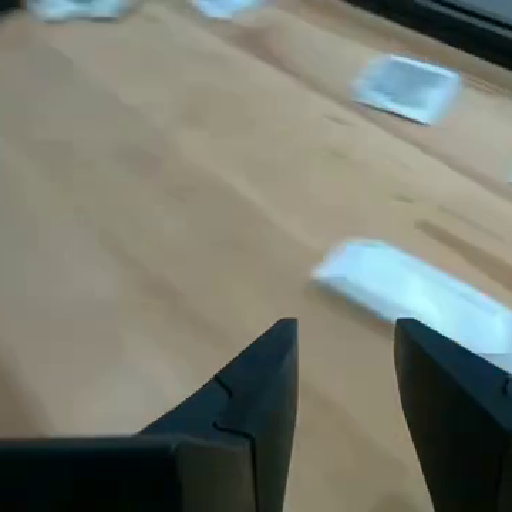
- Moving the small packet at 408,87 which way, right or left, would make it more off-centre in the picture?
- Right.
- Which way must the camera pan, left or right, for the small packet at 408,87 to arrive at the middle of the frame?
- Right.
